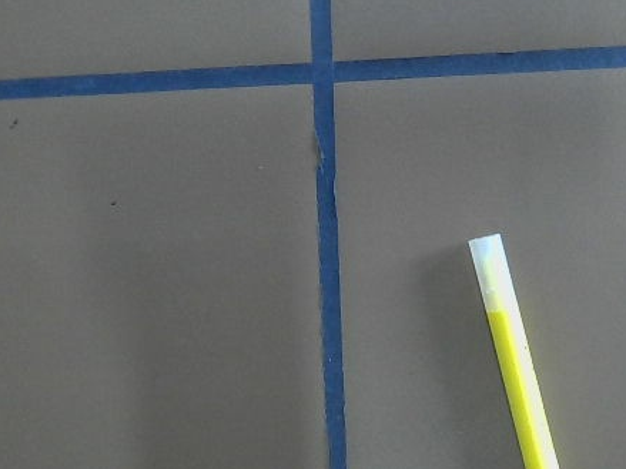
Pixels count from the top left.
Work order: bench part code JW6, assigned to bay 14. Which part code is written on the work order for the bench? JW6
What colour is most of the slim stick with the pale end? Bright yellow
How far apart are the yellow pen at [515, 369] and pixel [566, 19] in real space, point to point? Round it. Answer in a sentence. They're about 17 centimetres apart.
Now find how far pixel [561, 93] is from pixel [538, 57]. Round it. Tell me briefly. Around 2 centimetres.
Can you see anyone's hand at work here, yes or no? No
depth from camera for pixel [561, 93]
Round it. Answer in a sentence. The depth is 31 centimetres.
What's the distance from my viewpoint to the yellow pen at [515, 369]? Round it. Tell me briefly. Roughly 31 centimetres.
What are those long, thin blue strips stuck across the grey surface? Tape
